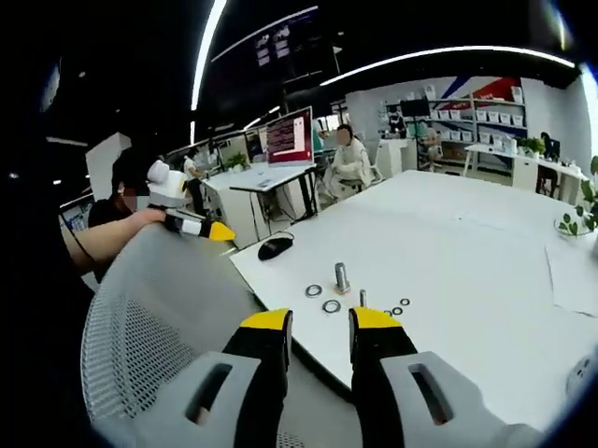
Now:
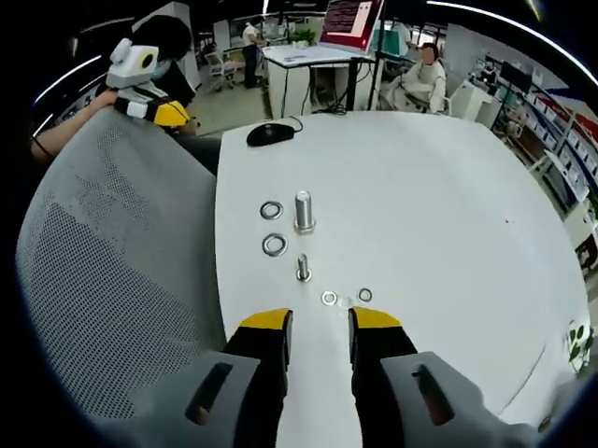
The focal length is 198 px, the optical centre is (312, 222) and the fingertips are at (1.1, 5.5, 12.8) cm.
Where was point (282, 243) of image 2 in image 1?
[337, 302]
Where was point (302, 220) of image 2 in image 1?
[341, 284]
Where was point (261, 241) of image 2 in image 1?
[321, 308]
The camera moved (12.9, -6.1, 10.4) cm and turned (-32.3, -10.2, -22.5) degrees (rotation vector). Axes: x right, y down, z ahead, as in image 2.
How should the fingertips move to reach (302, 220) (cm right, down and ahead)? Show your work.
In image 1: (341, 284)
Lens distortion: small
With the camera's turn undone = (341, 284) rotated by (32.3, 10.2, 22.5) degrees = (373, 186)
Shift in x = 373 - 302 = 71 px
Pixels from centre = 373 - 312 = 61 px
Depth = (focal length * move right - pixels from centre * move ahead) / shift = (198 * 12.9 - 61 * 10.4) / 71 = (2554.2 - 634.4) / 71 = 1919.8 / 71 = 27.0 cm
Right of the camera = (x - centre x) * depth / focal length = (302 - 312) * 27.0 / 198 = -1.4 cm
Down from the camera = (y - centre y) * depth / focal length = (220 - 222) * 27.0 / 198 = -0.3 cm
Offset = (right, down, depth) - fingertips = (-1.4, -0.3, 27.0) - (1.1, 5.5, 12.8) = (-2.5, -5.8, 14.2) cm
Is that point where the fingertips would close? no
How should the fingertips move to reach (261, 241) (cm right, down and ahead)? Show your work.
In image 1: (321, 308)
Lens distortion: small
With the camera's turn undone = (321, 308) rotated by (32.3, 10.2, 22.5) degrees = (344, 198)
Shift in x = 344 - 261 = 83 px
Pixels from centre = 344 - 312 = 32 px
Depth = (focal length * move right - pixels from centre * move ahead) / shift = (198 * 12.9 - 32 * 10.4) / 83 = (2554.2 - 332.8) / 83 = 2221.4 / 83 = 26.8 cm
Right of the camera ~ -7.1 cm
Down from the camera ~ 2.7 cm
Offset = (right, down, depth) - fingertips = (-7.1, 2.7, 26.8) - (1.1, 5.5, 12.8) = (-8.2, -2.8, 14.0) cm
Is that point where the fingertips would close? no
